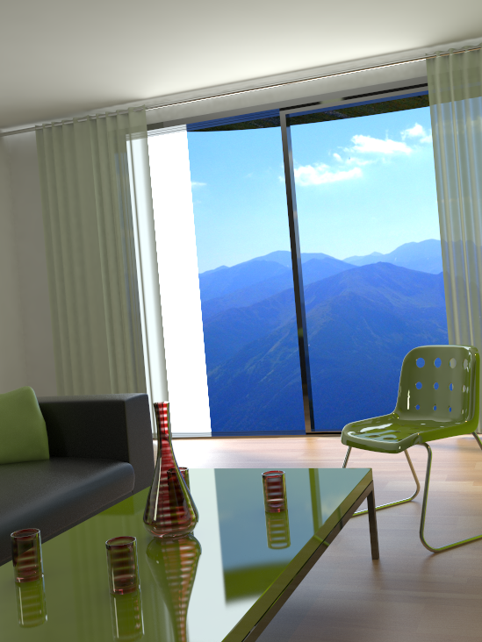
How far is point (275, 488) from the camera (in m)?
2.482
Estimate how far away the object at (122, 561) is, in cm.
190.8
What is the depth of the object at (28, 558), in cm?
204.9
